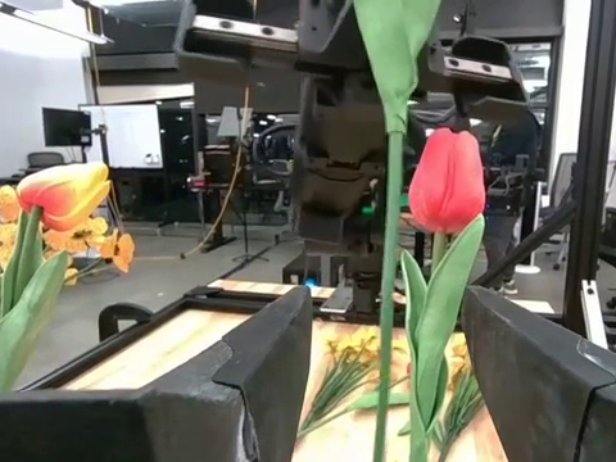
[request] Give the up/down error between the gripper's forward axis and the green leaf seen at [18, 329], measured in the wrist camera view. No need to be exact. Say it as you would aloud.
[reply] Fifty-eight millimetres down.
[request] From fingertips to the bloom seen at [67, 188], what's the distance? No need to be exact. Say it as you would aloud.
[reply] One hundred ninety-eight millimetres.
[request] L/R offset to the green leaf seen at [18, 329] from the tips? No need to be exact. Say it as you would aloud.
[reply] One hundred seventy-five millimetres to the left.
